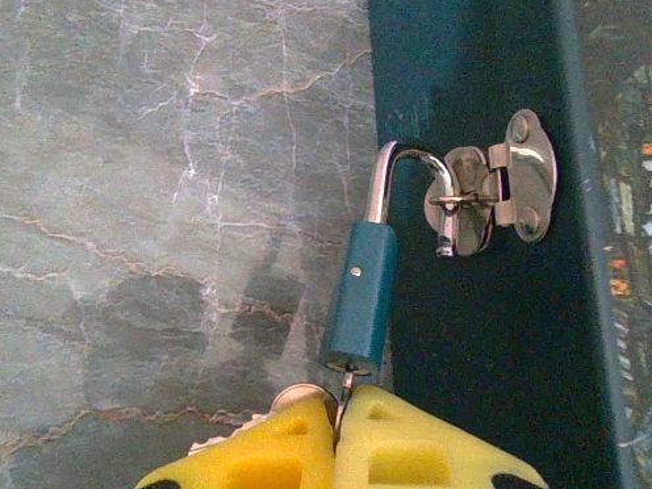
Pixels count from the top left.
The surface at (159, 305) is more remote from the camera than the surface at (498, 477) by 6.4 centimeters.
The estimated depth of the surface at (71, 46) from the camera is 12.8 centimeters.
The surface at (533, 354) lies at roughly 8.8 centimeters from the camera.
